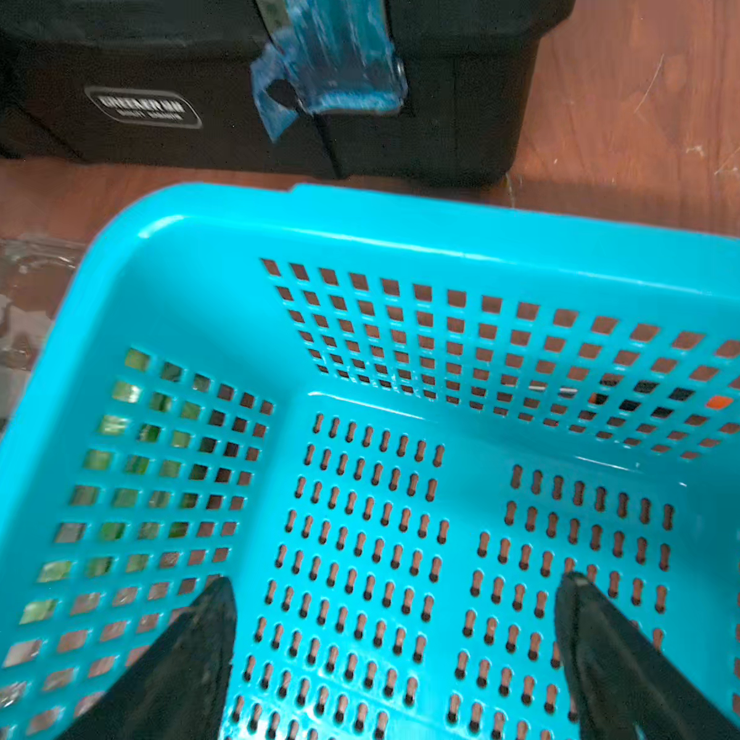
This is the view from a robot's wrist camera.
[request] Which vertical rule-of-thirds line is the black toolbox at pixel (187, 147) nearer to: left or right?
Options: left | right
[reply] left
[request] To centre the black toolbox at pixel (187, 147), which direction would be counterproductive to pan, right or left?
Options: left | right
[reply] right
